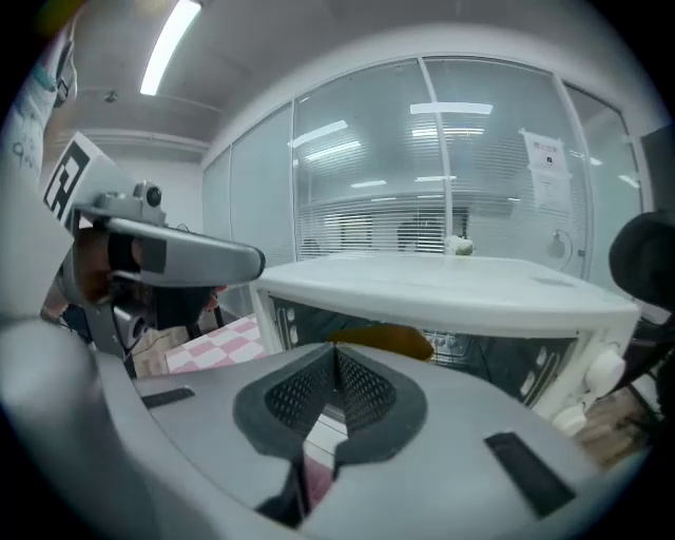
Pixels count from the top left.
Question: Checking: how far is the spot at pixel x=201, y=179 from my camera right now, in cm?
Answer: 206.6 cm

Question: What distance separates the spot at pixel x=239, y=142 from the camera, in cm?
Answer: 142.4 cm

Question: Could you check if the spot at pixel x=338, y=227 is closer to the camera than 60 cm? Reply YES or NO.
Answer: NO

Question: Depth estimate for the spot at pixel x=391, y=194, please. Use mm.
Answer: 863 mm

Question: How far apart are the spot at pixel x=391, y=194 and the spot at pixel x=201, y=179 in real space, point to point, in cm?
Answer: 314.6 cm

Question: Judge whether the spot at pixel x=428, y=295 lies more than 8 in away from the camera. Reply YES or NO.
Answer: NO

